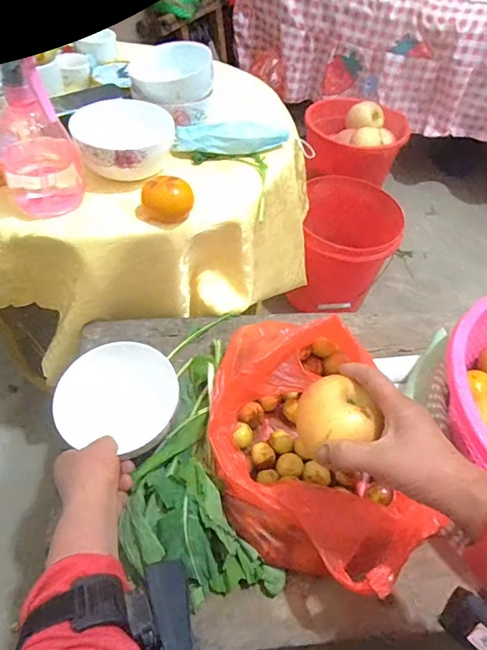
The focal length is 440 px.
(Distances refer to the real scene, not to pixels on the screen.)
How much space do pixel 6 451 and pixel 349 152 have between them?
3.247ft

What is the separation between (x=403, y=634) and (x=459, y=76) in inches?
52.35

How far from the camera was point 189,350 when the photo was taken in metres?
0.578

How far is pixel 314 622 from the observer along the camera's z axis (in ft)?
1.338

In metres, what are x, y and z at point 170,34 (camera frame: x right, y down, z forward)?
(-0.198, -0.792, 1.201)

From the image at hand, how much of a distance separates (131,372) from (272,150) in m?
0.399

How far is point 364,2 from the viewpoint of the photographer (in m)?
1.183

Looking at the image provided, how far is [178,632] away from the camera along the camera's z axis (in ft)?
0.957

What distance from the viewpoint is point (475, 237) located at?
51.97 inches

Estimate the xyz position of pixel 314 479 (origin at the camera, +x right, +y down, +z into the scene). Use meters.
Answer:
(0.075, 0.163, 0.462)

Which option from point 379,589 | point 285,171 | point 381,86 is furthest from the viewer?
point 381,86

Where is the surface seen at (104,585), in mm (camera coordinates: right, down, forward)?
(-91, 171, 288)

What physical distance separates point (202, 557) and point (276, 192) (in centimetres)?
47.5

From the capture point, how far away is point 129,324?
0.603 meters

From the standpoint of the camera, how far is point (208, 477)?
1.389 feet

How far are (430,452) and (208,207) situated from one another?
39.1 centimetres

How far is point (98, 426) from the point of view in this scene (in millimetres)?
451

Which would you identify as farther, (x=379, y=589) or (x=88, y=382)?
(x=88, y=382)

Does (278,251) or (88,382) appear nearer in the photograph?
(88,382)

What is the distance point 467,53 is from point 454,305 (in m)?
0.670

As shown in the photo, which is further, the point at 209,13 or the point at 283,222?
the point at 209,13

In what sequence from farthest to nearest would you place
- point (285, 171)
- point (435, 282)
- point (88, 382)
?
point (435, 282) → point (285, 171) → point (88, 382)

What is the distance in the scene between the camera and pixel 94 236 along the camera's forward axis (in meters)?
0.514
